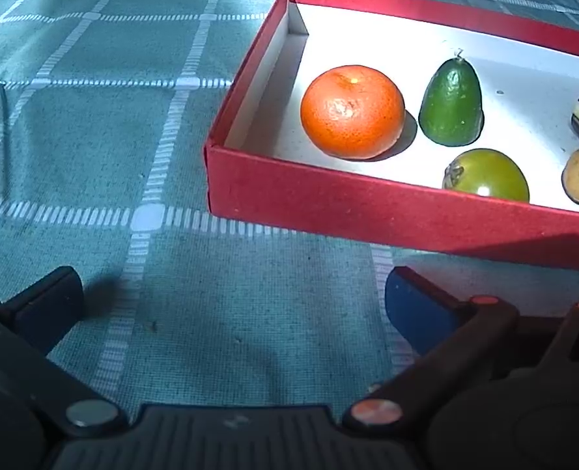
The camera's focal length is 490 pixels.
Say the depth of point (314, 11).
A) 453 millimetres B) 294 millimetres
B
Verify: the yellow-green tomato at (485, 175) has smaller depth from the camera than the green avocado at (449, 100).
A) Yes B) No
A
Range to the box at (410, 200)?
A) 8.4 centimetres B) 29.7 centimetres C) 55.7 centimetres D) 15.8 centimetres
D
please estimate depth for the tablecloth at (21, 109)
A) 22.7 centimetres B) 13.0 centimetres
A
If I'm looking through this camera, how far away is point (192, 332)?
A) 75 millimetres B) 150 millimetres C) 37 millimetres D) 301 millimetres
B
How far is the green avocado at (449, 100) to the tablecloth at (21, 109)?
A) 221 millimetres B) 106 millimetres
A
